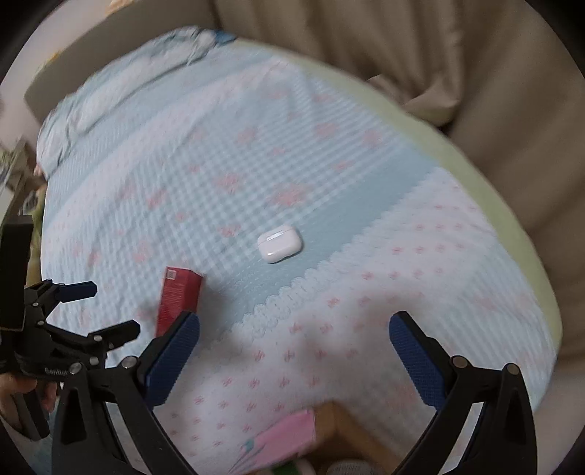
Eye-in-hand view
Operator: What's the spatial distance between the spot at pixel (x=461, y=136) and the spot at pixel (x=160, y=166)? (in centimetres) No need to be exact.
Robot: Approximately 69 cm.
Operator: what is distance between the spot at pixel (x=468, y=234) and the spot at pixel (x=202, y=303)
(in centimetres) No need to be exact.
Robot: Roughly 44 cm.
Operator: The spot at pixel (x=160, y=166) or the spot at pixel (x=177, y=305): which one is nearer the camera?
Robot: It looks like the spot at pixel (x=177, y=305) is nearer.
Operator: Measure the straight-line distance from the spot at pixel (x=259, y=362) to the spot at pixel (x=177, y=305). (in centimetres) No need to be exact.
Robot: I get 13 cm.
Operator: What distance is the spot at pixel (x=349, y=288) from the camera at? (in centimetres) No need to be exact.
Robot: The camera is 29 cm from the spot at pixel (x=349, y=288).
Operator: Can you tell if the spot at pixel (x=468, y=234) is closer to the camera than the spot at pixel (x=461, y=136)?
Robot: yes
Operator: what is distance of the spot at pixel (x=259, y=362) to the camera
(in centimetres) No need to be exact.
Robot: 27 cm.
